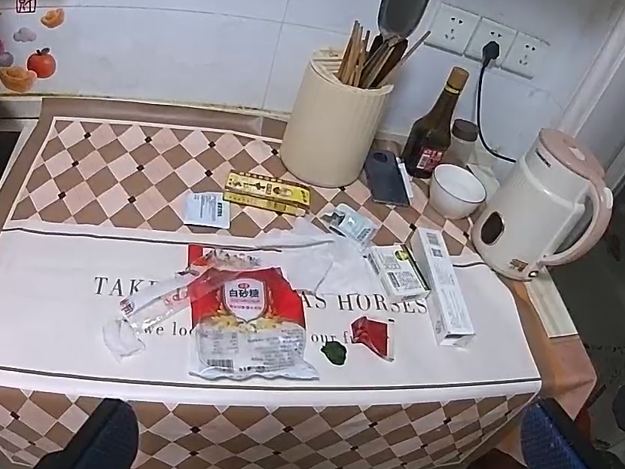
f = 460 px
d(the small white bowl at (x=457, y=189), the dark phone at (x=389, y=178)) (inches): 5.1
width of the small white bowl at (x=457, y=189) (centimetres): 10.4
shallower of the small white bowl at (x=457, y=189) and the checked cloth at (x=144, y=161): checked cloth
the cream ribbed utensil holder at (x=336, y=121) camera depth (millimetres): 699
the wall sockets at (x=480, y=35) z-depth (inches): 29.7
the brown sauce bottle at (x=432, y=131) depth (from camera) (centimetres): 81.7
